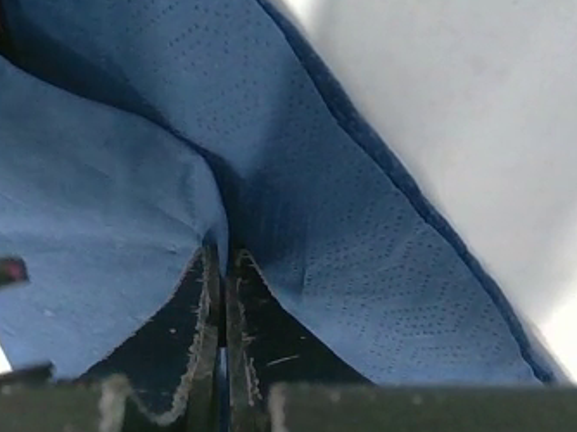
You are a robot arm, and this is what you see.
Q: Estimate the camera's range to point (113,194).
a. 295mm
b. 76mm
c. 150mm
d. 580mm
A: c
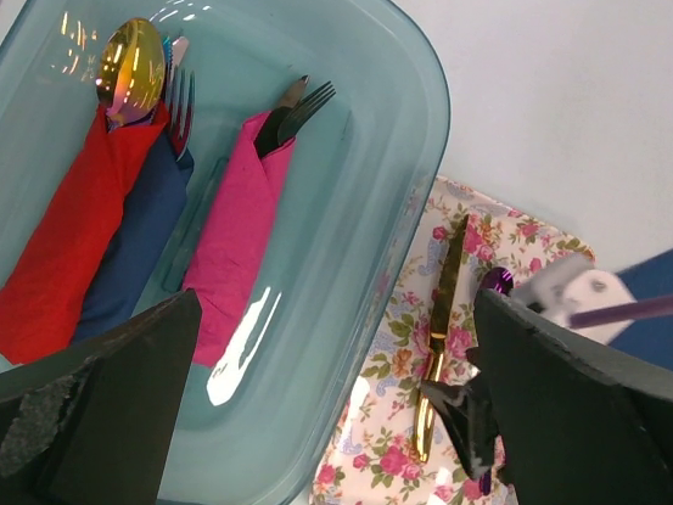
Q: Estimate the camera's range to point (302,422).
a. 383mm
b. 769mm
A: a
